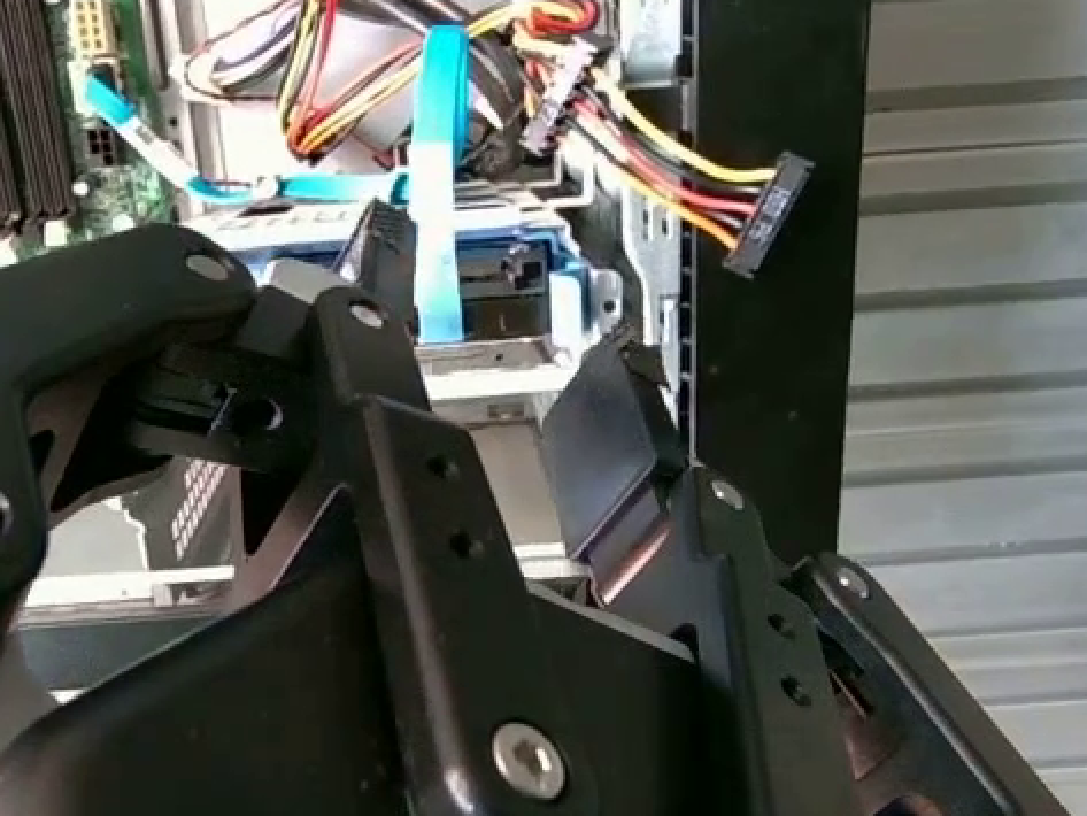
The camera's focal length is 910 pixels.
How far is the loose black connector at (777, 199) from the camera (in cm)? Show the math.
True size: about 2.5 cm
Opposite edges: (738, 275), (800, 157)
Size in the image = sqrt((800 - 738)^2 + (275 - 157)^2) = 133 px
Distance = focal length * true size / size in the image = 910 * 2.5 / 133 = 17.1 cm
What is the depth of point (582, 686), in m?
0.08
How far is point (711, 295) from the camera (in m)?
0.20
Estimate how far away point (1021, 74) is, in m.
0.35
